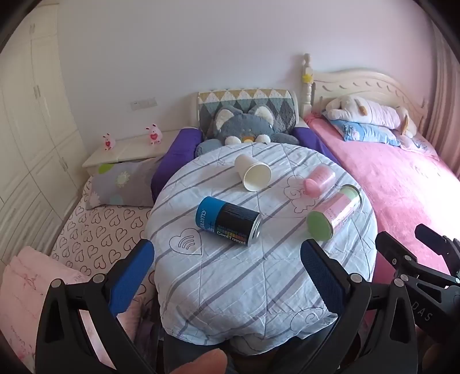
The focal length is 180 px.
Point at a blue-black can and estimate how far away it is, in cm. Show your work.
Location: (238, 223)
Edges: (223, 236), (234, 204)
Span in pixels = sqrt((234 - 223)^2 + (236 - 204)^2) = 34 px
Physical span: about 6.1 cm
Distance = focal length * physical span / span in pixels = 180 * 6.1 / 34 = 32.3 cm
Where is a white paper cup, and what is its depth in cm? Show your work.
Location: (254, 173)
Edges: (240, 177), (266, 164)
Span in pixels = sqrt((266 - 240)^2 + (177 - 164)^2) = 29 px
Physical span: about 7.0 cm
Distance = focal length * physical span / span in pixels = 180 * 7.0 / 29 = 43.4 cm
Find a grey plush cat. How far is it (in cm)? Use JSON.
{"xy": [233, 126], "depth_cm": 104.3}
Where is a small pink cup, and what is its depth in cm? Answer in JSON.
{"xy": [321, 178], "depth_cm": 37.0}
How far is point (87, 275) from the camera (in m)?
0.671
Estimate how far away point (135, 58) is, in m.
1.015
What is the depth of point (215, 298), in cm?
24.9
